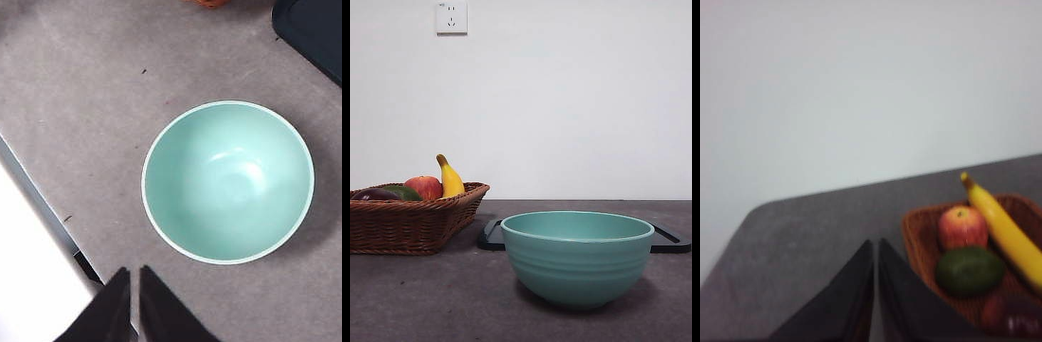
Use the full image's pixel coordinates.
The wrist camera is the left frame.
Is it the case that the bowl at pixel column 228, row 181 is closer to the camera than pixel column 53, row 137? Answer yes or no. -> yes
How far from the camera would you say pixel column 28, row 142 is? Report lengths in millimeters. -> roughly 418 mm
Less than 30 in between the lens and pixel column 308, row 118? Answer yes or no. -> yes
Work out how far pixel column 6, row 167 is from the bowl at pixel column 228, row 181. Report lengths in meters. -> roughly 0.219 m
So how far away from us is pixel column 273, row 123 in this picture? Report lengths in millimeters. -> roughly 320 mm
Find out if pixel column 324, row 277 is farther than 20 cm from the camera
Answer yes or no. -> yes
